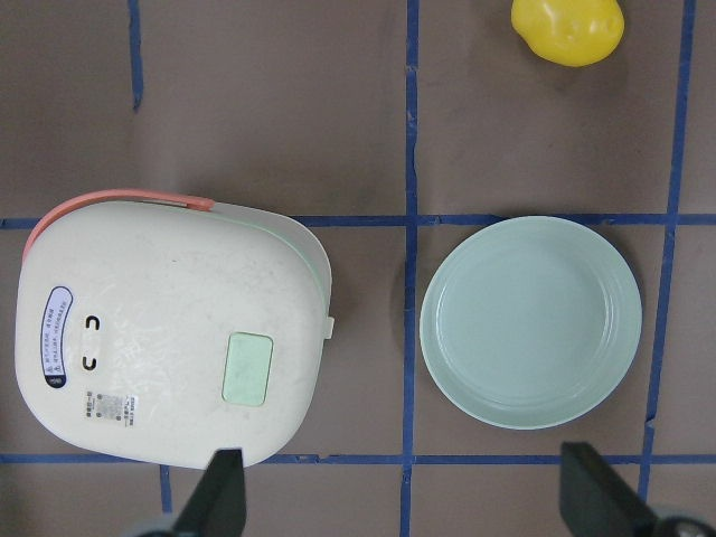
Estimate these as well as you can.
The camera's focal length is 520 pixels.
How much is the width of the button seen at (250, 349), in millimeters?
25 mm, roughly.

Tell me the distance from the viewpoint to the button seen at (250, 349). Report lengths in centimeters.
Depth: 30.6 cm.

